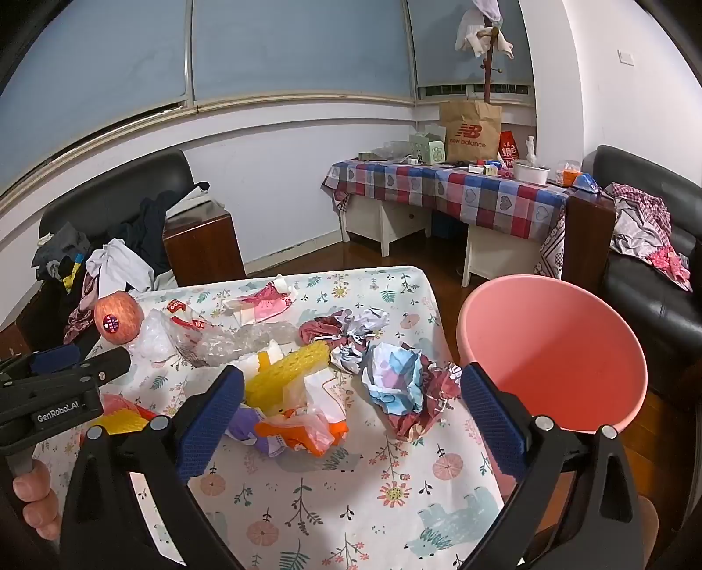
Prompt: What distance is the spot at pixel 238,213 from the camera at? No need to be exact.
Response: ~52 in.

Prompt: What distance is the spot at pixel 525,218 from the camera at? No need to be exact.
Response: ~32 in.

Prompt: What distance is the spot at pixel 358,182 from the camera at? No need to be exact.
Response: ~56 in.

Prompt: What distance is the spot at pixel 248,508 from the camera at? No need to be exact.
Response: ~5 in.

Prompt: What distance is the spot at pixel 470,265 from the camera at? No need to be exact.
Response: ~45 in.

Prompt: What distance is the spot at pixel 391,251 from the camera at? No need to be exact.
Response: ~64 in.

